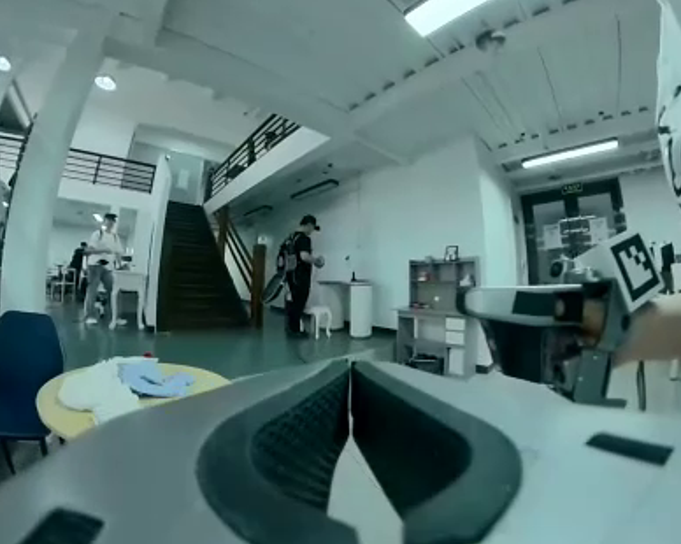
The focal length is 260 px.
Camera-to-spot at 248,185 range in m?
around 4.25 metres
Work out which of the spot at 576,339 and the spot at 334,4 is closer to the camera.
the spot at 576,339
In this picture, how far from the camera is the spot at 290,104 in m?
around 2.13 metres
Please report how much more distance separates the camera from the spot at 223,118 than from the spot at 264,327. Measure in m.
around 2.84 metres
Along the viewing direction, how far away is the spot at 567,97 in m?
around 1.87 metres
